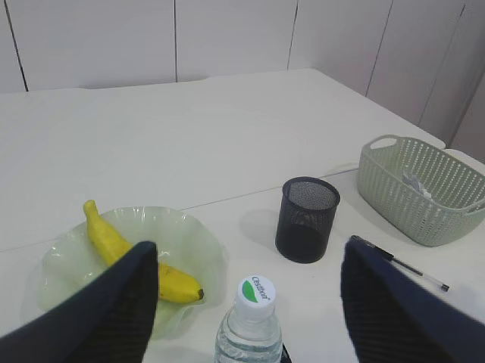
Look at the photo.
Input: Which way should you move, and how far in each direction, so you point directly at the yellow banana at 179,287, in m?
Output: Left by 0.081 m, down by 0.223 m.
Input: How far to the side of the end effector does the bottle cap at 256,293 lie, in m?
Output: Right by 0.007 m.
Input: What is the remaining forward travel for the fingers to reach the pale green plate at 187,246, in m?
Output: About 0.354 m.
Input: Depth to the yellow banana at 179,287, please. In m, please.
Output: About 0.450 m.
Input: Relative to the gripper, is the pale green plate at 187,246 on the left?
Output: Yes.
Input: Checking: how far is the bottle cap at 256,293 from my camera right now, in m?
Output: About 0.292 m.
